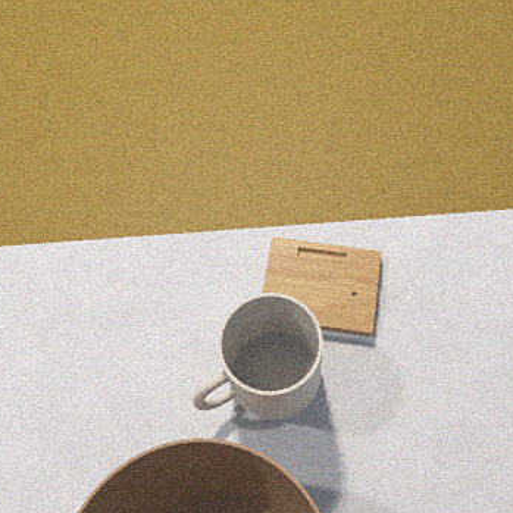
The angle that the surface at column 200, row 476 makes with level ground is 74 deg.
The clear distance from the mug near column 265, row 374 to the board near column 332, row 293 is 6 mm.
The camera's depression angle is 67 deg.
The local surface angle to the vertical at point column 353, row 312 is 90 deg.
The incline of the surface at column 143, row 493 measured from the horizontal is 79 deg.
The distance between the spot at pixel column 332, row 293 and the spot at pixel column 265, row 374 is 102 mm.
